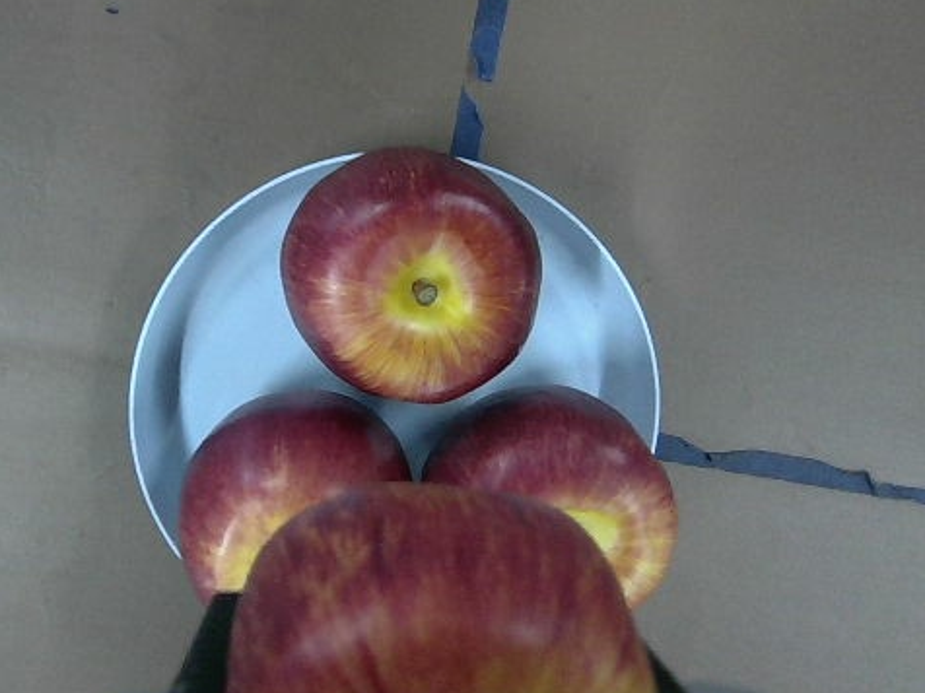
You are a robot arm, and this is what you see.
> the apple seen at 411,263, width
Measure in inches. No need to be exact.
3in
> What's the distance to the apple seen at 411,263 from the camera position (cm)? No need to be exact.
25cm
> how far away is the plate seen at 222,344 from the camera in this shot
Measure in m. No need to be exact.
0.32m
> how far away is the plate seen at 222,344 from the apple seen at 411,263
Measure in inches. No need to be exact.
4in
